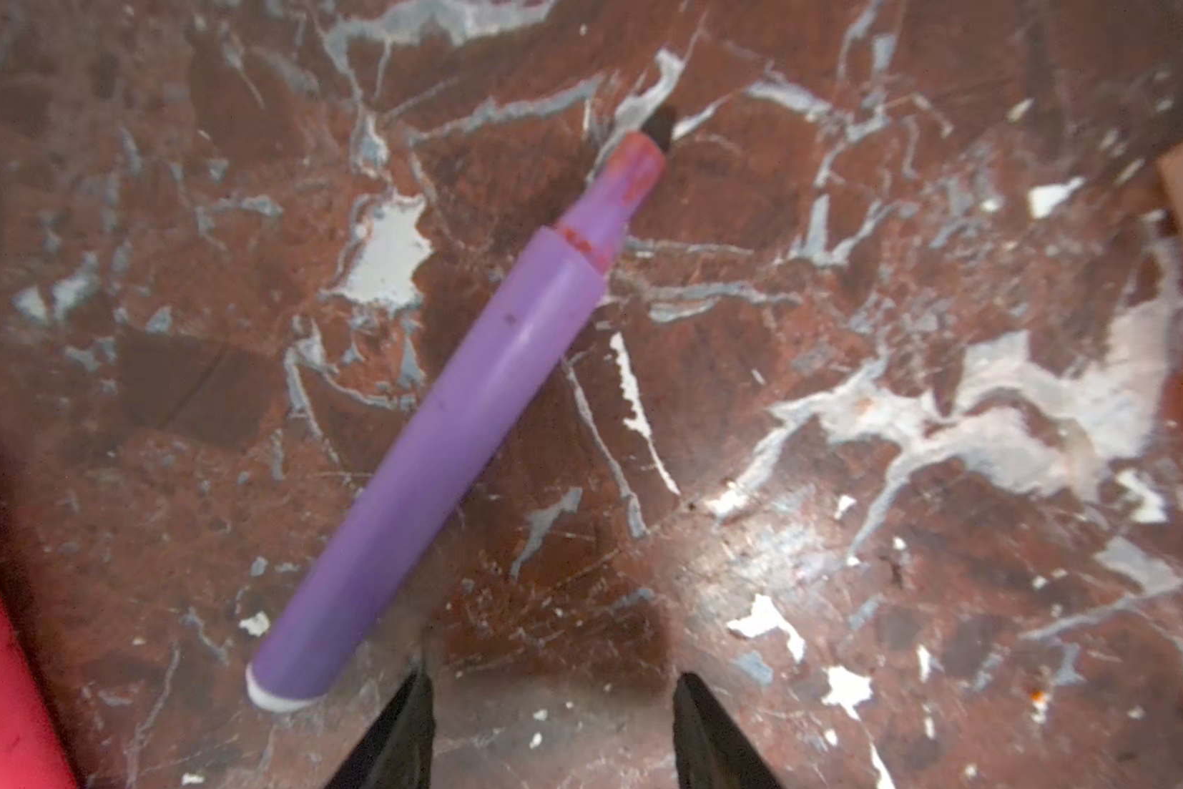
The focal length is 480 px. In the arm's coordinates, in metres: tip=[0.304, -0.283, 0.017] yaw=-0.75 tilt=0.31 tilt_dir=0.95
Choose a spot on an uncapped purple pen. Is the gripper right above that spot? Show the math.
Uncapped purple pen: at (465, 424)
Where the gripper would land: (553, 673)
Offset right in the picture ≈ -0.014 m
Offset up in the picture ≈ 0.052 m
Picture right, in the arm's axes = (cos(yaw), sin(yaw)) = (cos(-0.75), sin(-0.75)) = (0.732, -0.682)
Picture up, in the arm's axes = (-sin(yaw), cos(yaw)) = (0.682, 0.732)
Move = offset right × picture right + offset up × picture up = -0.014 × (0.732, -0.682) + 0.052 × (0.682, 0.732) = (0.025, 0.048) m
New position = tip + move = (0.304, -0.283) + (0.025, 0.048) = (0.329, -0.235) m
Length of the move = √(0.025² + 0.048²) = 0.054 m
Lined up (within 0.02 m)? 0.054 ≥ 0.02, so no
